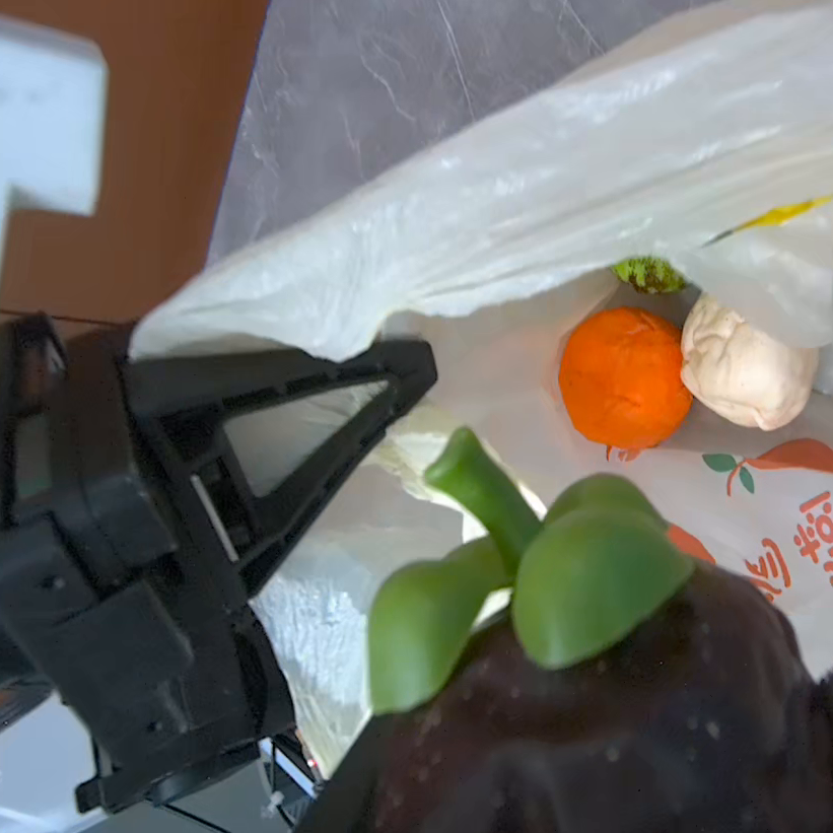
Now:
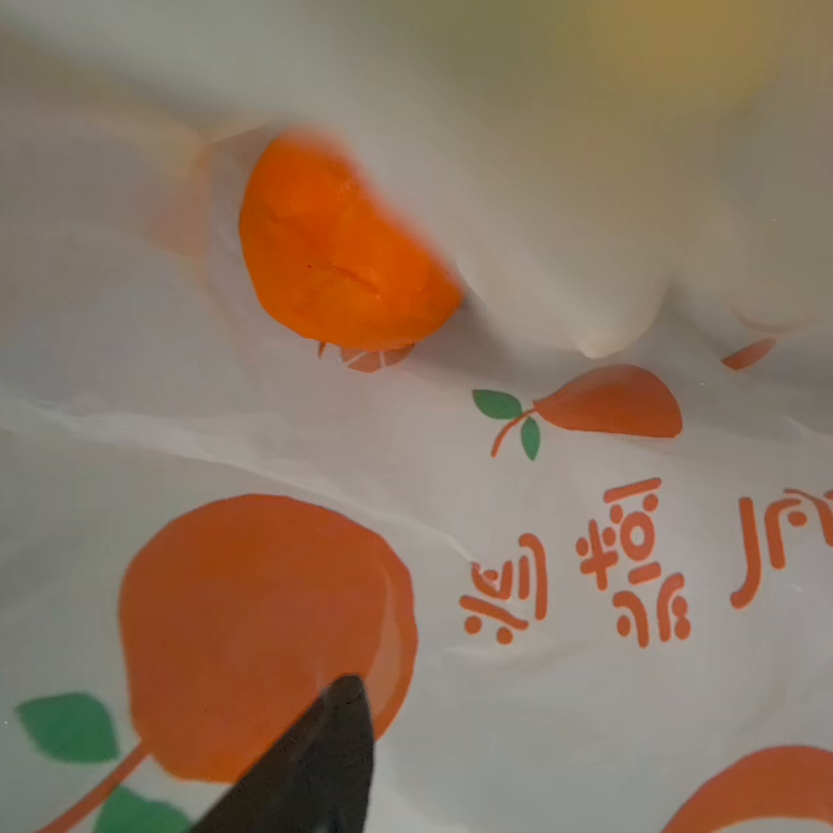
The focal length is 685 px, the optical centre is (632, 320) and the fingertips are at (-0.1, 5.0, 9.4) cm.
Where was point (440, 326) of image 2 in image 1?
[679, 425]
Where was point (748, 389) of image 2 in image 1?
out of view
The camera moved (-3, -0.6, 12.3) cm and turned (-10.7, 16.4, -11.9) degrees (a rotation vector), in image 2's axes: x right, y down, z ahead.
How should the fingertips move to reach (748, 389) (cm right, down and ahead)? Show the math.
Same point in image 1: out of view, so can't triangulate
Estimated depth ≈ 23.0 cm
Right of the camera = (x - centre x) · depth / focal length = (748 - 632) · 23.0 / 685 = 3.9 cm
Down from the camera = (y - centre y) · depth / focal length = (389 - 320) · 23.0 / 685 = 2.3 cm
Offset = (right, down, depth) - fingertips = (3.9, 2.3, 23.0) - (-0.1, 5.0, 9.4) = (4.0, -2.7, 13.6) cm
If I closed now, would that point be between the fingertips? no
